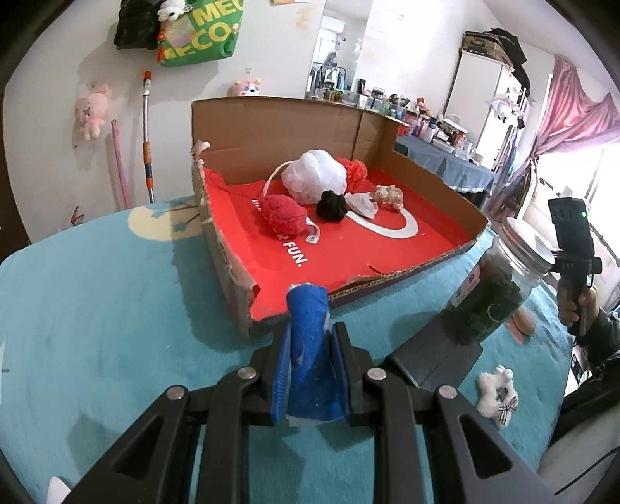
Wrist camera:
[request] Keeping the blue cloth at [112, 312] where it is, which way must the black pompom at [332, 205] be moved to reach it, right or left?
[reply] left
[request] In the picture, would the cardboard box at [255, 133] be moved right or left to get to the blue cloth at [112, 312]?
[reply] left
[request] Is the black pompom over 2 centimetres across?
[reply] yes
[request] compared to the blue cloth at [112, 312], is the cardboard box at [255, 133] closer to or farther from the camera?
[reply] farther
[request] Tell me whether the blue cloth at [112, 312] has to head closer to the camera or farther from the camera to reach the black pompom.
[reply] farther
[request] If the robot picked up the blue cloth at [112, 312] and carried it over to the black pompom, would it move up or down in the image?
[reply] up
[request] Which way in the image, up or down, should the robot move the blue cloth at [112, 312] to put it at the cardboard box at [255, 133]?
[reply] up
